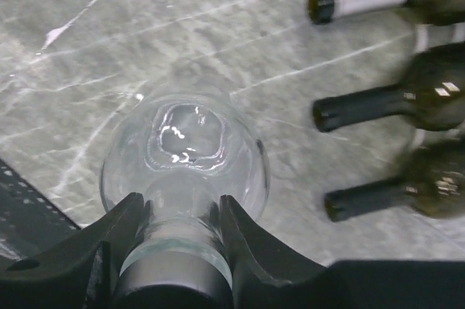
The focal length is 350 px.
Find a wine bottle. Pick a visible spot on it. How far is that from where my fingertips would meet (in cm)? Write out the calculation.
Where the fingertips would meet: at (180, 198), depth ≈ 14.9 cm
Wine bottle: at (439, 96), depth ≈ 28.7 cm
Ahead = object depth - fingertip depth = 28.7 - 14.9 = 13.8 cm
Right of the fingertips ≈ 21.0 cm
Down from the fingertips ≈ -6.7 cm
Total distance = √(ahead² + right² + down²) = √(13.8² + 21.0² + (-6.7)²) = 26.0 cm
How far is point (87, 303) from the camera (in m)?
0.071
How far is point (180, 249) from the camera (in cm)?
9.5
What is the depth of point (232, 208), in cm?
11.8
